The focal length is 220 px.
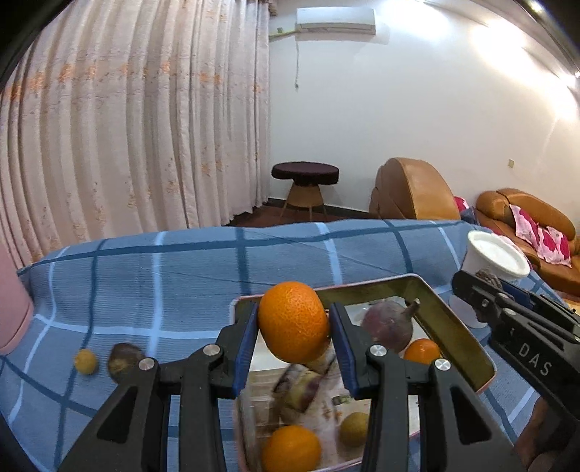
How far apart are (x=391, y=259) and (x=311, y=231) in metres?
0.110

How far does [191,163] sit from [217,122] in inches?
17.17

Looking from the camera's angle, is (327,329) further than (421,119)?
No

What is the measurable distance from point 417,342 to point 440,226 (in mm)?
242

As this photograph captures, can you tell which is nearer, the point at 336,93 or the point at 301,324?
the point at 301,324

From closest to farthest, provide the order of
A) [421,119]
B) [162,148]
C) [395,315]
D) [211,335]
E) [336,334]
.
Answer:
[336,334] < [395,315] < [211,335] < [162,148] < [421,119]

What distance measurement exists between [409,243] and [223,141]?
1728 mm

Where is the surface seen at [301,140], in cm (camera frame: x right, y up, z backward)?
(10.7, 119.2, -223.0)

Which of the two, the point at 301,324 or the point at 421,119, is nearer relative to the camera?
the point at 301,324

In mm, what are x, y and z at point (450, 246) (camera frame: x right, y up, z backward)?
(253, 6, -292)

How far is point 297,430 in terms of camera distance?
104 millimetres

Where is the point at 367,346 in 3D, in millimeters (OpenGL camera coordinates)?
(31, -39, -81)

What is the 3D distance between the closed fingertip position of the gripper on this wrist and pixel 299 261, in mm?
126

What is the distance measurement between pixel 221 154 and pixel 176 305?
1657 millimetres

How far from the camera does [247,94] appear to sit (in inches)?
65.20

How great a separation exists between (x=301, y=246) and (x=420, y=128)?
7.846ft

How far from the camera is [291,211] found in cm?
212.2

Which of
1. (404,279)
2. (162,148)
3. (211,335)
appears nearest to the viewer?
(211,335)

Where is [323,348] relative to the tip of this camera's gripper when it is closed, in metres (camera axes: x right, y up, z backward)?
(0.016, -0.015, 0.026)

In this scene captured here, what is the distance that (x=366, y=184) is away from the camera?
230.3 cm

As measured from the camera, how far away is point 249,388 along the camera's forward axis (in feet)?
0.509

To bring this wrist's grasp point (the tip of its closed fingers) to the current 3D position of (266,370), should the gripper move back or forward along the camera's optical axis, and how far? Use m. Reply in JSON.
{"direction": "forward", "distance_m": 0.041}

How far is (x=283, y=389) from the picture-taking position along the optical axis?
0.428 feet

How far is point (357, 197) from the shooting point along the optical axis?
240.8 centimetres

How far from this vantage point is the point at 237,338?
0.086 meters

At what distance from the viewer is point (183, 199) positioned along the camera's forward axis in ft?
4.237

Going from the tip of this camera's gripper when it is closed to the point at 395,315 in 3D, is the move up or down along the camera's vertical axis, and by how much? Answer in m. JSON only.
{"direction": "down", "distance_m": 0.021}
